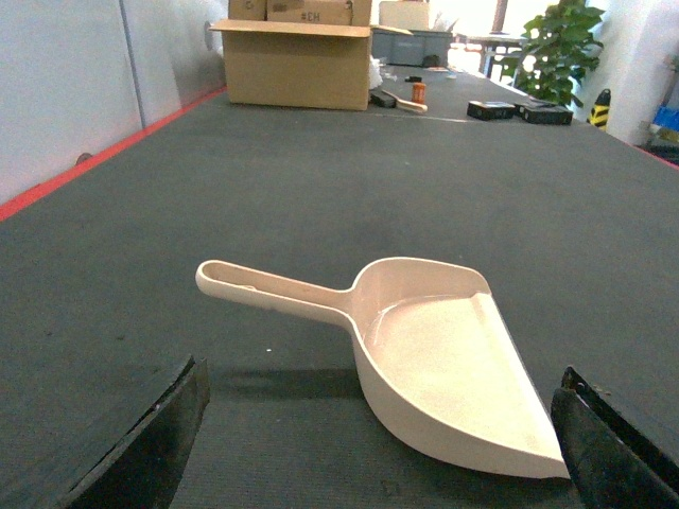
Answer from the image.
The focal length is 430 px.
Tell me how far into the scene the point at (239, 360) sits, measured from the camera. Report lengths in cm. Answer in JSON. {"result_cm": 38.1}
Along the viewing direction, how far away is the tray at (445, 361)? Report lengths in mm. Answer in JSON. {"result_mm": 382}
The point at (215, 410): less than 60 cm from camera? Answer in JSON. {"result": true}
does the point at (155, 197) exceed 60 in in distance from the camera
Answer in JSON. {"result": false}
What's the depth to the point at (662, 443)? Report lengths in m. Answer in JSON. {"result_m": 0.073}
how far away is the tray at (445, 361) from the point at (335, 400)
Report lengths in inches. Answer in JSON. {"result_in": 4.2}
